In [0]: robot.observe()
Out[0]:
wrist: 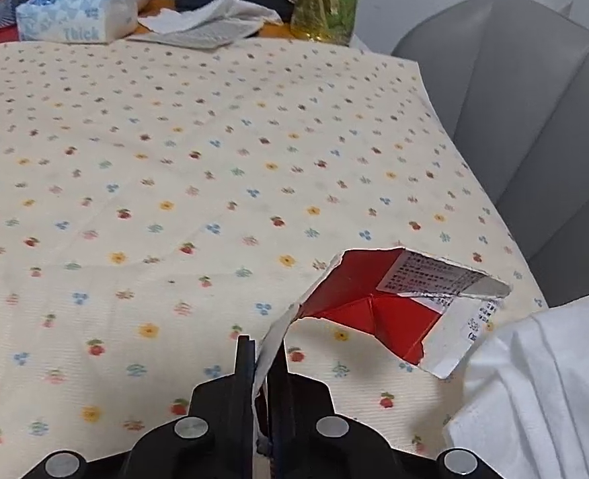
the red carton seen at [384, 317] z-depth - 12.9 centimetres
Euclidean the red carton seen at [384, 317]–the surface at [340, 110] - 27.2 centimetres
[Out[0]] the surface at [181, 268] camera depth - 20.2 centimetres
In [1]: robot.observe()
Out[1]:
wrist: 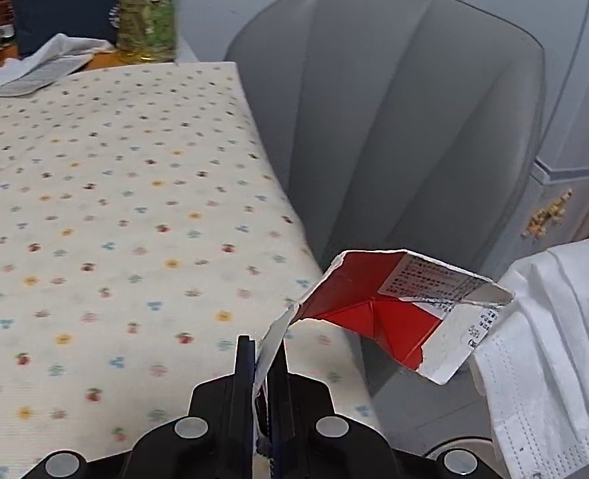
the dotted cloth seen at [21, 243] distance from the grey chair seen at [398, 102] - 47.1 centimetres
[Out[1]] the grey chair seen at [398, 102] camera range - 52.2 centimetres
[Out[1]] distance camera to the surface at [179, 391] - 18.3 centimetres
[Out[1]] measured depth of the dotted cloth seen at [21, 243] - 23.2 centimetres
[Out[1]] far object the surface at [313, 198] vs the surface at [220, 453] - the surface at [313, 198]
